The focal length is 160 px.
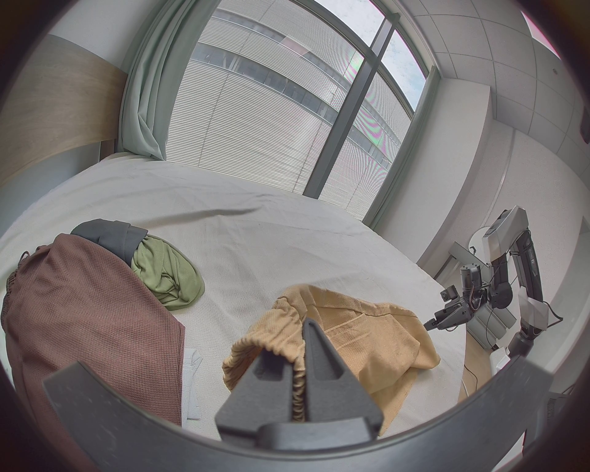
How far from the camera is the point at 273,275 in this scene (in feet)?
1.13

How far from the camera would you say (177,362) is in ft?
0.40

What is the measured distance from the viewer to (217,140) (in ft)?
3.00

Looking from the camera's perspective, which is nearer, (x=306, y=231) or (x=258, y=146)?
(x=306, y=231)

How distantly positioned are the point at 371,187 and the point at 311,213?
4.374 feet

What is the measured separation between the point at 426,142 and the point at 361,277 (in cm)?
222.1

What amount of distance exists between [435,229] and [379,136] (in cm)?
124.2

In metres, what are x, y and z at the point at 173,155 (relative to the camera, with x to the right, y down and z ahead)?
(-0.788, -0.526, 0.811)

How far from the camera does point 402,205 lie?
5.811ft

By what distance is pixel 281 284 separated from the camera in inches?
12.95

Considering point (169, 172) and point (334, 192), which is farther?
point (334, 192)

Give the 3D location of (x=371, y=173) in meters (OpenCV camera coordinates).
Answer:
(0.923, -0.753, 1.705)

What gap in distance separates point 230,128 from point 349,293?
1182 millimetres

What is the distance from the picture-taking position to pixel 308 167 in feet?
4.63

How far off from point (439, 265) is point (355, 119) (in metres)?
2.30

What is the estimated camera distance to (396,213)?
1832 millimetres

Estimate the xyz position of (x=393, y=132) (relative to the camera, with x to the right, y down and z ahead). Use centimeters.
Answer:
(119.5, -125.3, 151.4)

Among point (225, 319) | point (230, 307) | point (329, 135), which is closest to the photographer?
point (225, 319)

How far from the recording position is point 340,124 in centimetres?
124.7

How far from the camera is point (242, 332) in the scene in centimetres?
20.6

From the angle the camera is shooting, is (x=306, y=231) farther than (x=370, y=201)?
No

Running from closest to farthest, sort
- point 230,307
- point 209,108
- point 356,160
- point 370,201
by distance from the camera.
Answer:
1. point 230,307
2. point 209,108
3. point 356,160
4. point 370,201

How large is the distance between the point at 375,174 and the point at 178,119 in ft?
6.55
